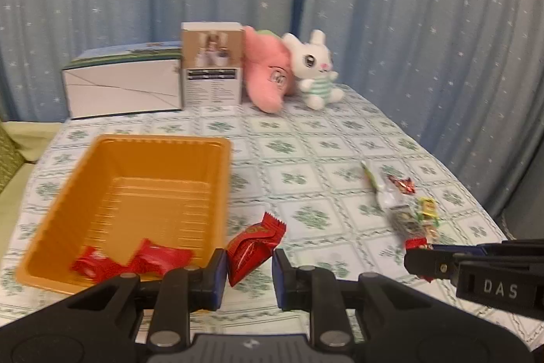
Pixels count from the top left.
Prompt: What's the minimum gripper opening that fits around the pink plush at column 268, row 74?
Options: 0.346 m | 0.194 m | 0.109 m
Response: 0.109 m

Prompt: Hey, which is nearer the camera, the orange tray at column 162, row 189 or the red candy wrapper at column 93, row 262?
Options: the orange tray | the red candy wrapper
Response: the red candy wrapper

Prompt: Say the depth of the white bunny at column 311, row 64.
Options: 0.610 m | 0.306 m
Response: 0.610 m

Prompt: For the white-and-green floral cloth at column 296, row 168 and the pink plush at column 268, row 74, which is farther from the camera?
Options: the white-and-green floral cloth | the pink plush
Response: the pink plush

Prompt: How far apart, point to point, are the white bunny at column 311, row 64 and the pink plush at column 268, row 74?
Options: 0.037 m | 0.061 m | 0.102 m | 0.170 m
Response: 0.102 m

